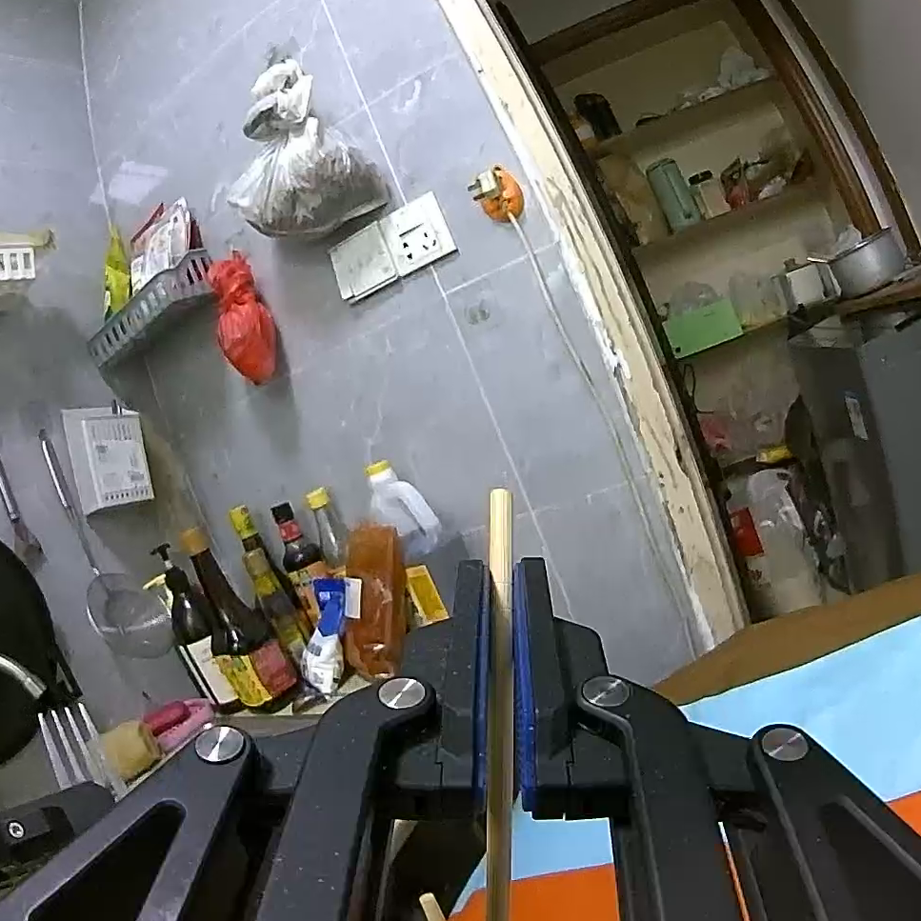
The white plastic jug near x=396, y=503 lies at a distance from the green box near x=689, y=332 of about 130.1 cm.
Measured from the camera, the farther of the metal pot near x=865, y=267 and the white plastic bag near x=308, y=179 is the metal pot.
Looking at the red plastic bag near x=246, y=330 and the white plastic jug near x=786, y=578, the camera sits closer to the red plastic bag.
